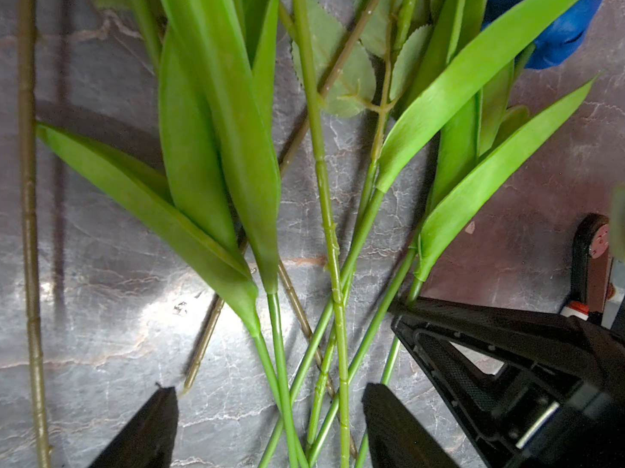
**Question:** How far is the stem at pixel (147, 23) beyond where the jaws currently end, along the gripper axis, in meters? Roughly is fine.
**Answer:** About 0.04 m, forward only.

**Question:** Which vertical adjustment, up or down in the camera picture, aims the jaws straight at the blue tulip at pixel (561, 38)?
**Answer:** Up, in the camera frame.

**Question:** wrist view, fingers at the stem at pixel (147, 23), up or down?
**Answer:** Up.

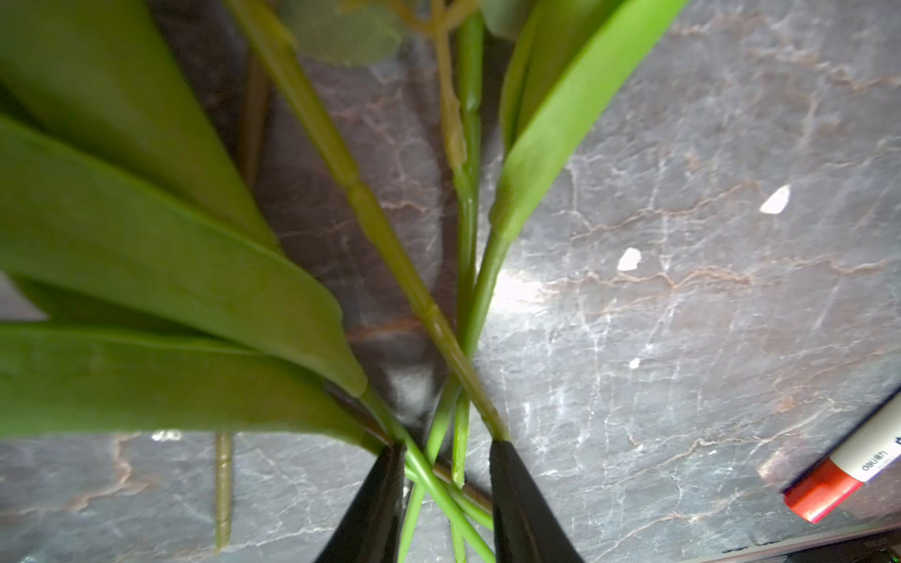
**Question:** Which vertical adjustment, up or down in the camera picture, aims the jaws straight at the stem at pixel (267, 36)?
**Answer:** Up, in the camera frame.

